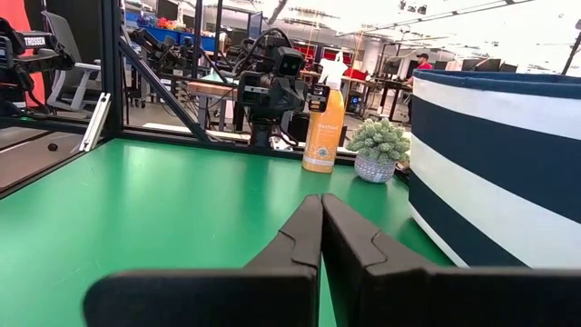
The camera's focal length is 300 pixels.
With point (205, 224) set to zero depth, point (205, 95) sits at 1.678 m.
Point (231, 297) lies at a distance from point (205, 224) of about 0.413 m.
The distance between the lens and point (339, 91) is 0.656 m.
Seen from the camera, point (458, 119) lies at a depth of 0.367 m.
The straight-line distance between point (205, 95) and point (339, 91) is 1.648 m.
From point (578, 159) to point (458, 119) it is 0.146 m.
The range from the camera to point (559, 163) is 0.247 m.
